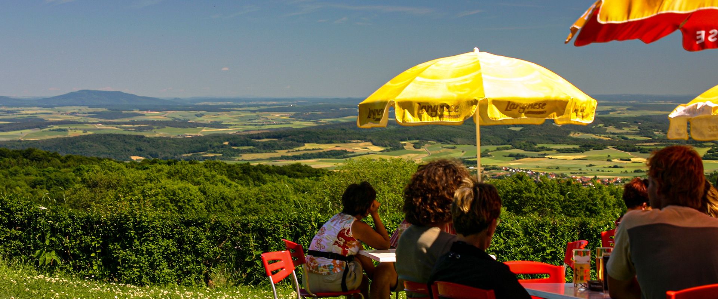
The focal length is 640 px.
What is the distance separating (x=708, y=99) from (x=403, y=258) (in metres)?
4.55

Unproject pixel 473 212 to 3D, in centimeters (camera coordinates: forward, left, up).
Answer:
(311, -56, -31)

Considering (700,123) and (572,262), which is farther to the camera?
(700,123)

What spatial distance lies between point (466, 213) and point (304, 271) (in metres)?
2.58

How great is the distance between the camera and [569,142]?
77.9m

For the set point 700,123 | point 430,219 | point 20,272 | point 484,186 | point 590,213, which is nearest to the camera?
point 484,186

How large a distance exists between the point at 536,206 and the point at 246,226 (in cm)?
1520

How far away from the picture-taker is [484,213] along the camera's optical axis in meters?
3.10

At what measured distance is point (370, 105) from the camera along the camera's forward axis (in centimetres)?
546

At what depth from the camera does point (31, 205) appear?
30.8ft

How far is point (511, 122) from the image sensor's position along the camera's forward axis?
209 inches

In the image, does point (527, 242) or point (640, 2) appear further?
point (527, 242)

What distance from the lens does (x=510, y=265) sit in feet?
14.8

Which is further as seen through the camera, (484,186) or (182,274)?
(182,274)

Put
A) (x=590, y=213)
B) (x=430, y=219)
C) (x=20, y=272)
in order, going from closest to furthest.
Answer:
(x=430, y=219), (x=20, y=272), (x=590, y=213)

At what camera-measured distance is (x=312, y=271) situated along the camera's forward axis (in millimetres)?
5309

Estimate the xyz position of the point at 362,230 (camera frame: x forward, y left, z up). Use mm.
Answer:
(5141, -29, -654)

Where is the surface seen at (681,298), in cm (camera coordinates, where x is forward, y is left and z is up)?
(269, -137, -63)

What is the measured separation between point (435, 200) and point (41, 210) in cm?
732

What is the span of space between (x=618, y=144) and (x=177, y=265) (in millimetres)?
71129

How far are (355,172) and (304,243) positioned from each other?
10.3 meters

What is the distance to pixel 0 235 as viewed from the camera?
9117mm

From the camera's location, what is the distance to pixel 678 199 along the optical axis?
2896mm
